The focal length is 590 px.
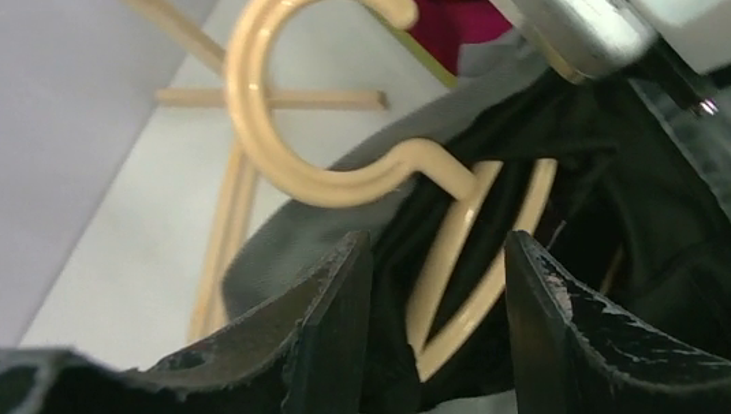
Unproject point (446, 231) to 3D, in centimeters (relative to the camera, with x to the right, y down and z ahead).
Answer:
(2.7, 0.8, 19.0)

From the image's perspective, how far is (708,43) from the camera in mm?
93

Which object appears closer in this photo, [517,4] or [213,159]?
[517,4]

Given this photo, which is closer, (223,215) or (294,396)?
(294,396)

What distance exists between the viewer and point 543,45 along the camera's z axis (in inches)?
4.90

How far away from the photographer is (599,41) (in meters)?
0.10

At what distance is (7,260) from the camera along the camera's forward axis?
646 millimetres

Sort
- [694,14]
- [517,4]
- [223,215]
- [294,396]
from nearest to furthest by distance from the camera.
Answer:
[294,396] → [694,14] → [517,4] → [223,215]

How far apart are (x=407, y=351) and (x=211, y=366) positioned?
0.13 m

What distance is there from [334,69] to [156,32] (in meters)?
0.21

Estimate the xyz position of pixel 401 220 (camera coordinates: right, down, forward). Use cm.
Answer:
(1.2, 0.4, 19.1)

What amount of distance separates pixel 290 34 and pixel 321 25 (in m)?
0.04

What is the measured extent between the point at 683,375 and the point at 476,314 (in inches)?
5.49

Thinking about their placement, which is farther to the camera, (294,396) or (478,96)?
(478,96)

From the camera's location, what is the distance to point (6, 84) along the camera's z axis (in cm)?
57.2

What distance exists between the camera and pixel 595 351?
7.2 centimetres

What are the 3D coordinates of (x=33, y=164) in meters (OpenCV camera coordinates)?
(-0.324, -0.044, 0.627)

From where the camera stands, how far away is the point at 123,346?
2.134 ft

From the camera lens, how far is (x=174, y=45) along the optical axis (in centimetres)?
70.8

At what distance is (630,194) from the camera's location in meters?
0.23

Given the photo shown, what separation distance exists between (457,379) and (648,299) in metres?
0.09

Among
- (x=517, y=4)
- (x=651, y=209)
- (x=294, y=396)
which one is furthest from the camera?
(x=651, y=209)

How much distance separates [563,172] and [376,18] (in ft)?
1.56
